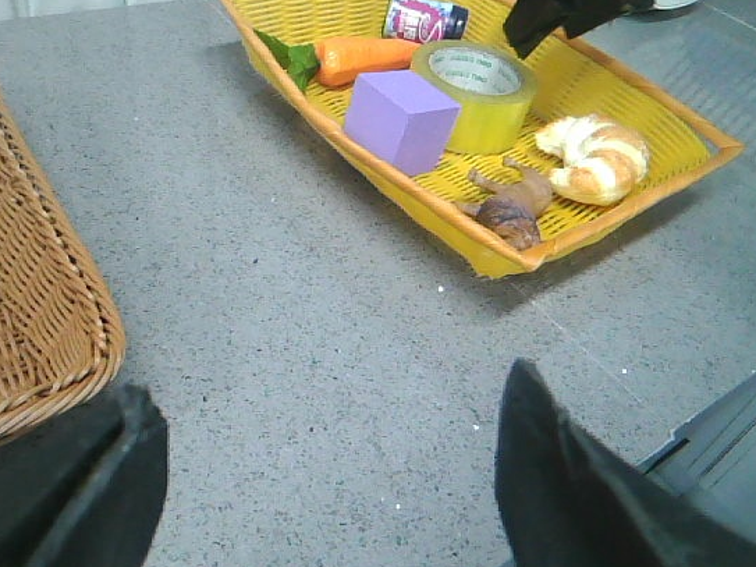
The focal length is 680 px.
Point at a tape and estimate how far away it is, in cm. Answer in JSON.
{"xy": [494, 88], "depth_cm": 61.5}
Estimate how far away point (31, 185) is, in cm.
38.3
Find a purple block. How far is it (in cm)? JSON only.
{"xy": [401, 119], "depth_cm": 49.3}
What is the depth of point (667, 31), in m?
0.87
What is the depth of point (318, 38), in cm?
67.0
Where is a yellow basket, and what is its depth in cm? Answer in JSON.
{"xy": [581, 81], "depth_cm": 62.9}
